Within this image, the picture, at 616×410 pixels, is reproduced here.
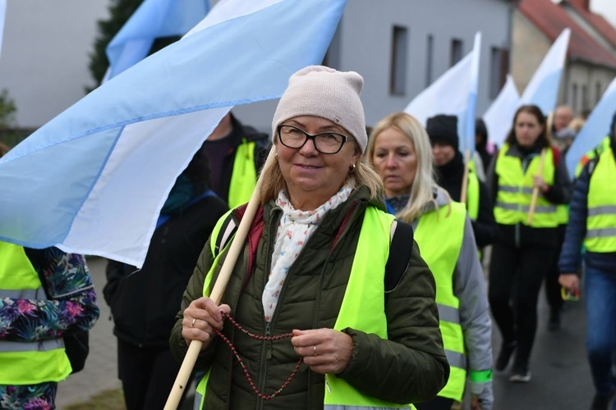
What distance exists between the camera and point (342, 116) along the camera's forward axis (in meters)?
2.39

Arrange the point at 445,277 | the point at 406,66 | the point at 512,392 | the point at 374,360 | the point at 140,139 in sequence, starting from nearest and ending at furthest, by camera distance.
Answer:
the point at 374,360 → the point at 140,139 → the point at 445,277 → the point at 512,392 → the point at 406,66

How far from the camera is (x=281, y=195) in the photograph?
2521 millimetres

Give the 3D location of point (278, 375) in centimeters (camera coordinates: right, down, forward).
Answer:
(-8, 46, 231)

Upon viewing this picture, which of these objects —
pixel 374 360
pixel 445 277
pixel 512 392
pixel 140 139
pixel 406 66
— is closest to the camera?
pixel 374 360

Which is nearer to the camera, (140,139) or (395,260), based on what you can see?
(395,260)

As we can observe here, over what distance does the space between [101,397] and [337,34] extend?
16.5 m

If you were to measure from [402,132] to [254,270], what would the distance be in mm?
1734

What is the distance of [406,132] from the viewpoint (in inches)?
157

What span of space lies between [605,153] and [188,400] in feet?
10.4

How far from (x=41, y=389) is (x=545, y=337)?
6203 millimetres

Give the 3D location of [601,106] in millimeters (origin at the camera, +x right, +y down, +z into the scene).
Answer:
(2650, -893, 7723)

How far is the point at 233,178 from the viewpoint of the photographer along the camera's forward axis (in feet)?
18.3

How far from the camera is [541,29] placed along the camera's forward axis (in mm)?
40375

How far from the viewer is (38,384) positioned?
3.08m

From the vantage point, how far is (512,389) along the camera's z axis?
6.46 m

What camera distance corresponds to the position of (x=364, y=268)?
7.52 ft

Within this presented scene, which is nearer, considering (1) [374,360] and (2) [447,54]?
(1) [374,360]

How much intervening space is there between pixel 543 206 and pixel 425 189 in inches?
142

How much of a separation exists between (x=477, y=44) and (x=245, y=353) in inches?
211

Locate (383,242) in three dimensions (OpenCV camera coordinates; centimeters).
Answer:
(21, 10, 236)

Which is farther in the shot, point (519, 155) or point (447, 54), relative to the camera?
point (447, 54)

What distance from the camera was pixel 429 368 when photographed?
7.61 feet
